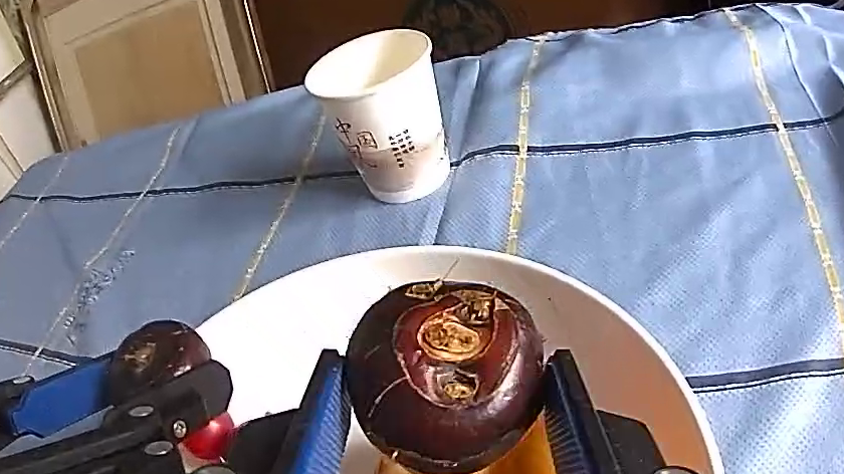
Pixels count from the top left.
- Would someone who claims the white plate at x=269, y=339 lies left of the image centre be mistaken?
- no
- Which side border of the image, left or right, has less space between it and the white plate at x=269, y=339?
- left
